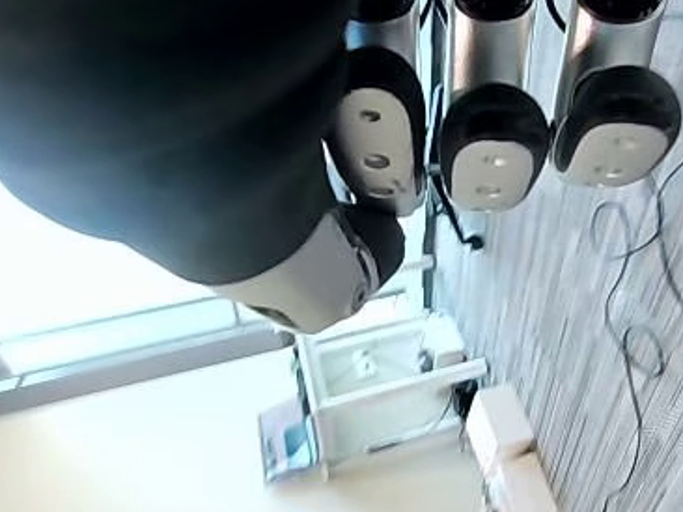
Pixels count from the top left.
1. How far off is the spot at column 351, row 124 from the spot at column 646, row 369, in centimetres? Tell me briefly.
It comes to 129 centimeters.
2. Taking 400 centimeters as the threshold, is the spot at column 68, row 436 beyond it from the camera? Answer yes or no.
no
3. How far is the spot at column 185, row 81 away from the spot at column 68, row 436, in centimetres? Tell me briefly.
263 centimeters
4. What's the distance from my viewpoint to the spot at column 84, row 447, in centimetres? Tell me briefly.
Maybe 236 centimeters.
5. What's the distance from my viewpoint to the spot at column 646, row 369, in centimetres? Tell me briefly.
About 120 centimeters.
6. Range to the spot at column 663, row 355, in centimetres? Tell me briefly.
The spot at column 663, row 355 sits about 114 centimeters away.
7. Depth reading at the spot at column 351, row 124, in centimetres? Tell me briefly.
That's 15 centimeters.
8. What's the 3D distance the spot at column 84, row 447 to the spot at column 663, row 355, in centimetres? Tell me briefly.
roughly 213 centimeters
